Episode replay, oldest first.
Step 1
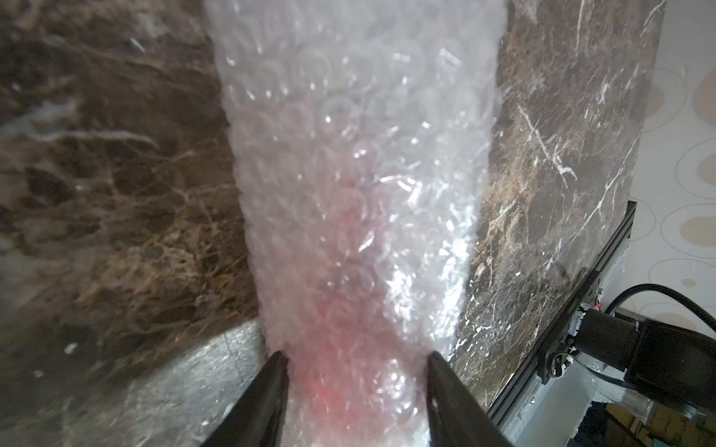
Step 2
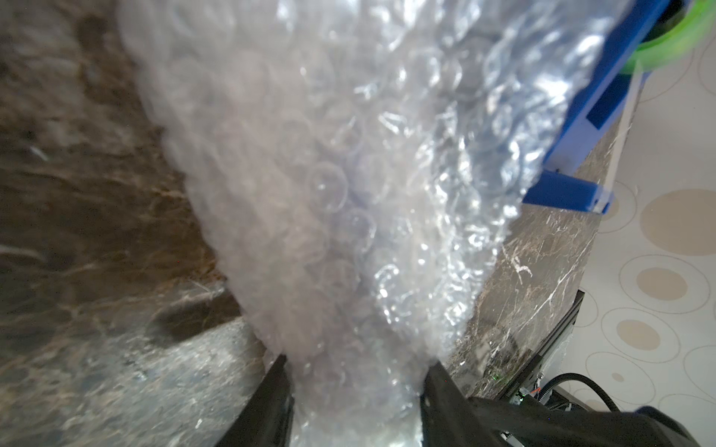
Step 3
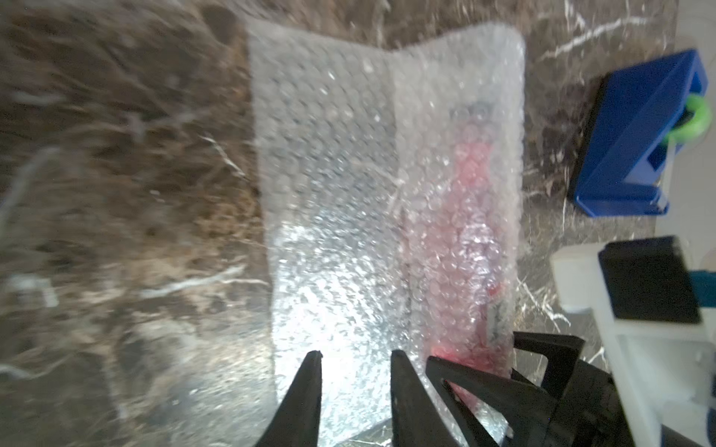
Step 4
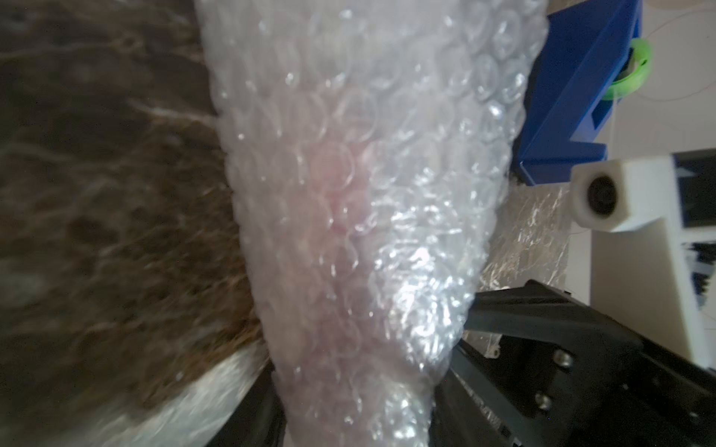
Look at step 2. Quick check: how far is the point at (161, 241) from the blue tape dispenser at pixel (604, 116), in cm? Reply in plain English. About 21.6 centimeters.
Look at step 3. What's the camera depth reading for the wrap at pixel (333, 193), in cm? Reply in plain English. The wrap at pixel (333, 193) sits about 16.3 centimeters away.
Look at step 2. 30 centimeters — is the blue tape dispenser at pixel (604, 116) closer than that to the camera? yes
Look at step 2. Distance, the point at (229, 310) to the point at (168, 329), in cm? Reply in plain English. Around 2.0 centimeters, point to point.
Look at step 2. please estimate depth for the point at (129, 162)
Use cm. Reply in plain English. I'd estimate 7.2 centimeters.
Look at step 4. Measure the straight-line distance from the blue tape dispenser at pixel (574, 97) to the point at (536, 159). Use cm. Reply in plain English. My estimate is 5.3 centimeters.
